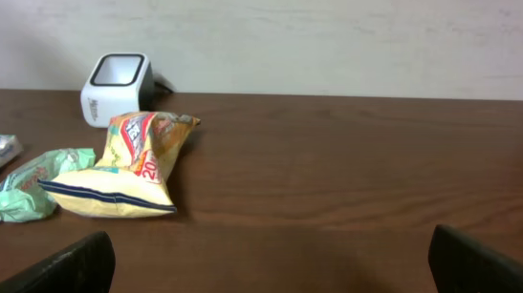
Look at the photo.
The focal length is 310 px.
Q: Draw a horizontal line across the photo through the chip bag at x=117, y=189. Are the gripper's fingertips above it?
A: No.
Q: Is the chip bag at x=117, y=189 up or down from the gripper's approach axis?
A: Down.
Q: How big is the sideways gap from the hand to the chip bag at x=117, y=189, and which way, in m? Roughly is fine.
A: Left 0.14 metres.
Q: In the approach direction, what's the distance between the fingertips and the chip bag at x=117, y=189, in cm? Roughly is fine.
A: 17 centimetres.
